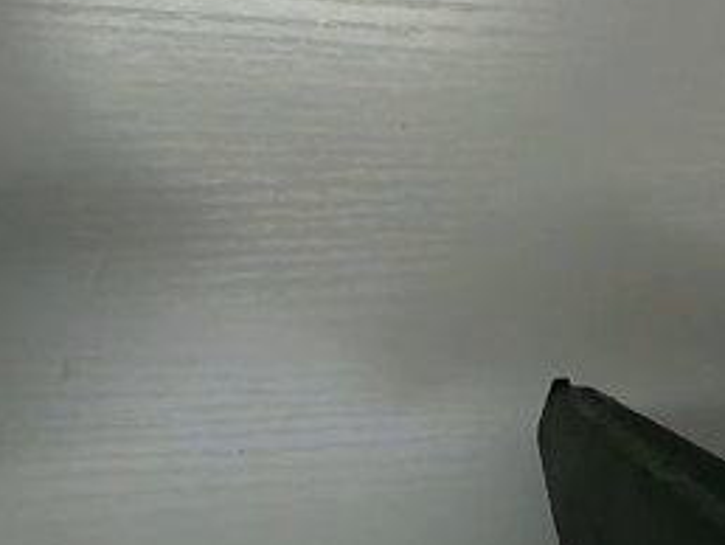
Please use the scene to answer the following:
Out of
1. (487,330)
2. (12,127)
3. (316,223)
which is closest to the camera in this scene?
(12,127)

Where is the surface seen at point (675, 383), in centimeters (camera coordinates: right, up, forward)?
(7.8, -2.8, 28.4)

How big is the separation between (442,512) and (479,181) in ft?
0.263

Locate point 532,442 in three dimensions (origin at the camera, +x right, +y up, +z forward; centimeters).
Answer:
(4.0, -4.1, 26.8)

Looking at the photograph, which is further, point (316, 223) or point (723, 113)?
point (723, 113)

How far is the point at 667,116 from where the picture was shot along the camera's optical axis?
254 mm

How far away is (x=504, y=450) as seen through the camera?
265mm

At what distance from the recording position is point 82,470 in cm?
21.4

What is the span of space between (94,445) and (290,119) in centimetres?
7.5

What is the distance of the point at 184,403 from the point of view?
22.0 centimetres

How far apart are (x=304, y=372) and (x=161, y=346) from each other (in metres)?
0.033

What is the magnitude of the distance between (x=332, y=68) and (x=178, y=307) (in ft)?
0.180

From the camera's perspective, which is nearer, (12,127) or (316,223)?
(12,127)

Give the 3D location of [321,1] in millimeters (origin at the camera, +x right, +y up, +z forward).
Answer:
(-8, 51, 206)

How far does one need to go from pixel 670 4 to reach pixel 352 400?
11.0 cm

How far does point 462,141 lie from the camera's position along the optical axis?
23.1cm

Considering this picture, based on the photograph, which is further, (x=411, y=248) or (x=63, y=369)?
(x=411, y=248)

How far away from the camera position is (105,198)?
199 mm

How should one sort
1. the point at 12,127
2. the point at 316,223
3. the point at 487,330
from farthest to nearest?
the point at 487,330 → the point at 316,223 → the point at 12,127

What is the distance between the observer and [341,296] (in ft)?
0.752

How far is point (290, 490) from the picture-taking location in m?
0.239

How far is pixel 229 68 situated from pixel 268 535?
0.337 ft

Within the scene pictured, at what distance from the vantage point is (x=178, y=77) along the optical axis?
198 millimetres
